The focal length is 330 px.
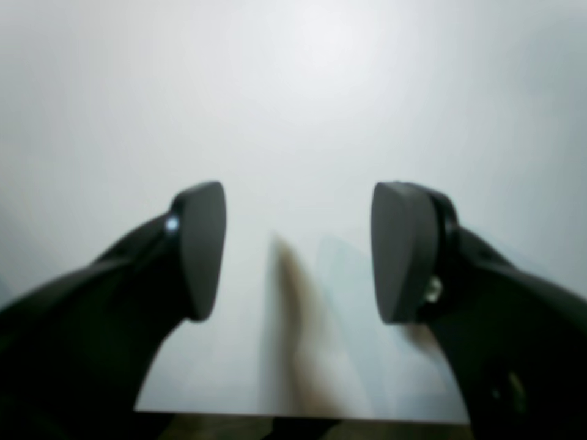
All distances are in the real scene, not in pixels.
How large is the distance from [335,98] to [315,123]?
0.042 feet

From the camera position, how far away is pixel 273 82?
144mm

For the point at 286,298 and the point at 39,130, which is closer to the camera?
the point at 286,298

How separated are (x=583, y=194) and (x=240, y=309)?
0.143 m

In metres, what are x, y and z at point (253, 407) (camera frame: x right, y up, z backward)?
(-0.020, -0.093, -0.164)

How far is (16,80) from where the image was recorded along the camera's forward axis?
0.204 metres

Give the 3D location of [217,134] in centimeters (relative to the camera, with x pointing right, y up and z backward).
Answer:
(-3.6, 4.0, -15.7)

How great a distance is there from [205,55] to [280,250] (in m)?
0.097

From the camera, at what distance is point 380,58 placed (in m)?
0.127

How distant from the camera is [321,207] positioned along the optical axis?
141mm

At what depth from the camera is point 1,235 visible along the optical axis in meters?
0.226

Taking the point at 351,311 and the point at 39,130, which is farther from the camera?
the point at 39,130

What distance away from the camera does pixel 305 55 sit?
0.451 ft

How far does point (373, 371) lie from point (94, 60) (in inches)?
8.25

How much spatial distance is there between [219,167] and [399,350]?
11.3 cm

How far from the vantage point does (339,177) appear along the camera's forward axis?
137mm

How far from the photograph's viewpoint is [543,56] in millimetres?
107

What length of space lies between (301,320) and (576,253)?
0.106 metres

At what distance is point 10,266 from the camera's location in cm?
22.5

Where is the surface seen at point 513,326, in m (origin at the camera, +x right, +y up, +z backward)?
(0.043, -0.021, -0.063)
